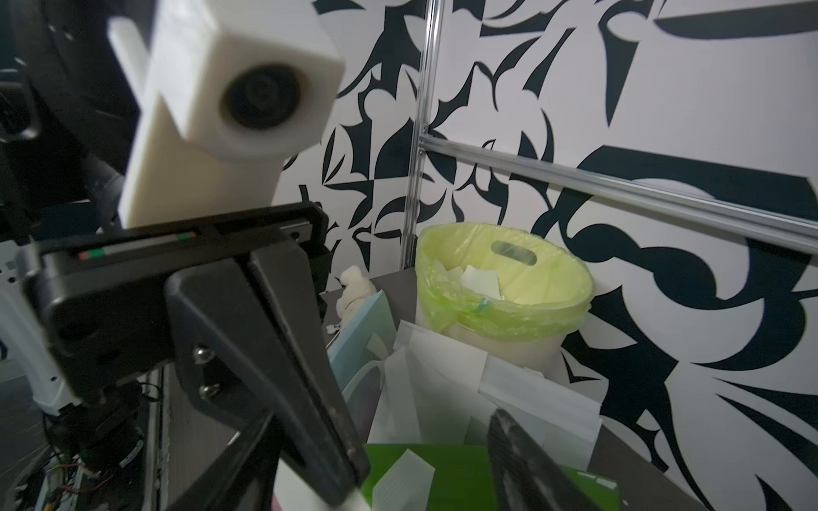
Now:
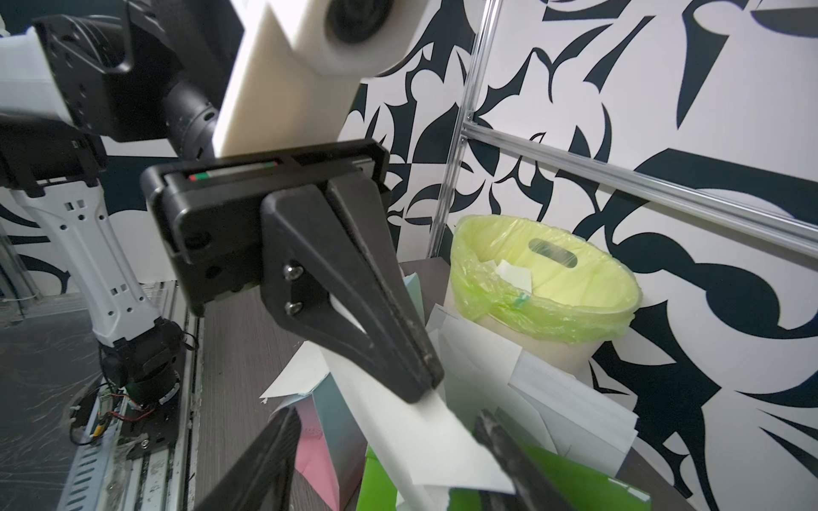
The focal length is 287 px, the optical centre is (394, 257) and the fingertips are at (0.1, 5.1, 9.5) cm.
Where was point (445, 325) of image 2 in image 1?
[413, 340]
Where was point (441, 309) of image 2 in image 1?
[408, 325]
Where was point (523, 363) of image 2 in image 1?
[491, 367]
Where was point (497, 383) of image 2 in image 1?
[467, 391]
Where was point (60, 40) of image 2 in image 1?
out of view
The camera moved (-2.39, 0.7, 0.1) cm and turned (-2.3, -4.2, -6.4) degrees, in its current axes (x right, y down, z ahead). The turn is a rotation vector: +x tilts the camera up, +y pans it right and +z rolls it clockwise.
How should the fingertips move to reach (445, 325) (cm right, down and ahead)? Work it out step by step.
In image 1: (413, 340)
Lens distortion: small
Without the rotation = (413, 340) rotated by (2.3, 4.2, 6.4) degrees = (425, 331)
Parallax in x = 425 - 445 = -20 px
Pixels from centre = 425 - 394 = 31 px
Depth = (focal length × move right - pixels from centre × move ahead) / parallax = (287 × (-2.39) - 31 × 0.1) / (-20) = (-685.93 - 3.1) / (-20) = -689.03 / (-20) = 34.5 cm
Right of the camera ≈ 6.2 cm
Down from the camera ≈ 7.6 cm
Offset = (right, down, depth) - fingertips = (6.2, 7.6, 34.5) - (0.1, 5.1, 9.5) = (6.1, 2.5, 25.0) cm
Would closing now pinch that exact spot? no
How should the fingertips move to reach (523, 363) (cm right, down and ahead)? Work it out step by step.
In image 1: (491, 367)
Lens distortion: small
Without the rotation = (491, 367) rotated by (2.3, 4.2, 6.4) degrees = (501, 368)
Parallax in x = 501 - 523 = -22 px
Pixels from centre = 501 - 394 = 107 px
Depth = (focal length × move right - pixels from centre × move ahead) / parallax = (287 × (-2.39) - 107 × 0.1) / (-22) = (-685.93 - 10.7) / (-22) = -696.63 / (-22) = 31.7 cm
Right of the camera ≈ 14.4 cm
Down from the camera ≈ 10.9 cm
Offset = (right, down, depth) - fingertips = (14.4, 10.9, 31.7) - (0.1, 5.1, 9.5) = (14.3, 5.8, 22.2) cm
Would closing now pinch that exact spot? no
